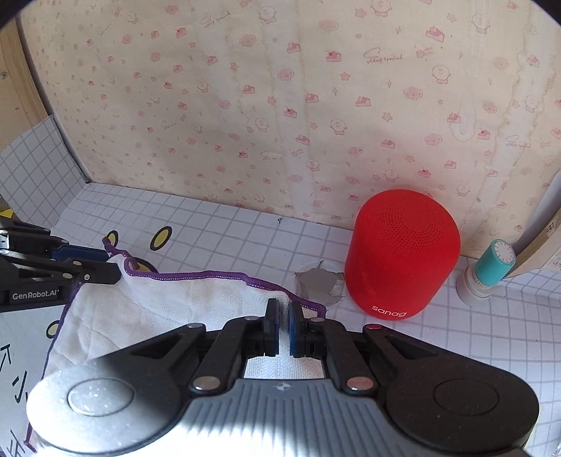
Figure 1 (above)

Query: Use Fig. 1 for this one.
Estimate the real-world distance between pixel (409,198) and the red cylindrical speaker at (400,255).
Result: 2 inches
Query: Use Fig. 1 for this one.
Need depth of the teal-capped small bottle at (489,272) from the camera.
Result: 6 inches
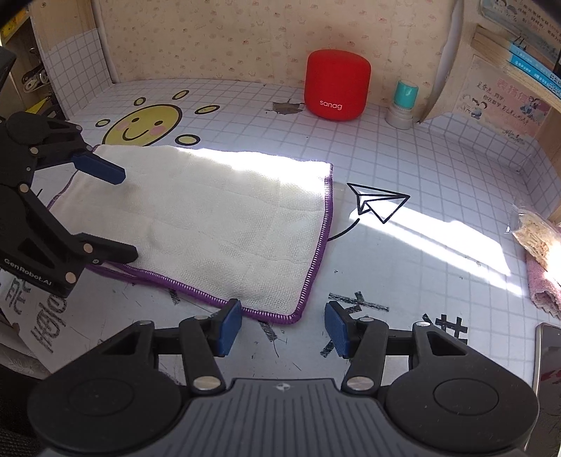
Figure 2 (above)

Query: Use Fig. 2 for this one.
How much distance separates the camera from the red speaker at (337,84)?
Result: 10 inches
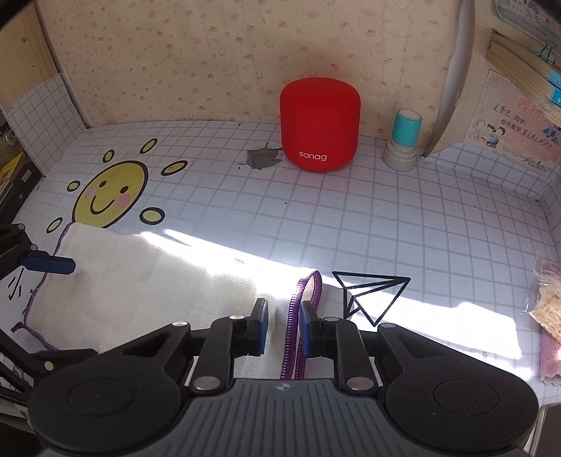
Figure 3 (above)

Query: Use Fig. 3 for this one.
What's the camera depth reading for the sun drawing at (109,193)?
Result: 10 inches
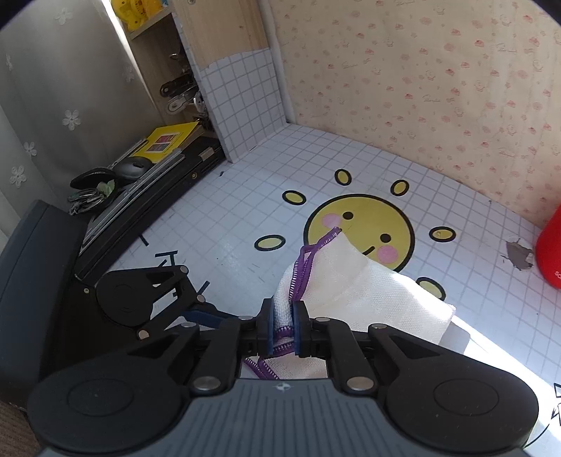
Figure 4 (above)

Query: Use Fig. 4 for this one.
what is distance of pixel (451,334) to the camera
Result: 7 inches
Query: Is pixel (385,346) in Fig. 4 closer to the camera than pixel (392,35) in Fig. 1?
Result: yes
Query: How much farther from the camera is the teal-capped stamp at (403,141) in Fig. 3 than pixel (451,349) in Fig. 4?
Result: 2 inches
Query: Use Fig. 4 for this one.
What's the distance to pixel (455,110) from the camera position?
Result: 9 inches
